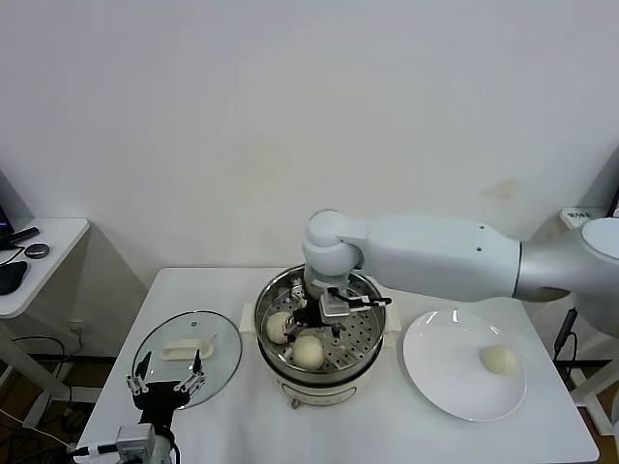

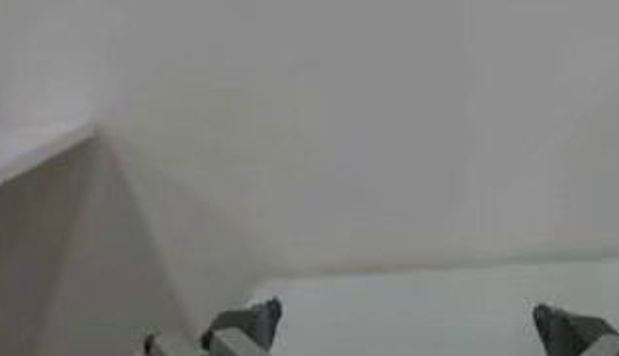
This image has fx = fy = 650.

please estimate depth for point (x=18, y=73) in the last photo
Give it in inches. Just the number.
30.4

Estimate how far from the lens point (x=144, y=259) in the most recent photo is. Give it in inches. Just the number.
31.3

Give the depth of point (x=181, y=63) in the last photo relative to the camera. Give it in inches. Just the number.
27.8

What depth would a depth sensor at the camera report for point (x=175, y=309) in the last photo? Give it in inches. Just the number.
31.7

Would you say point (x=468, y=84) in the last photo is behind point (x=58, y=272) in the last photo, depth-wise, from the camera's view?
No.

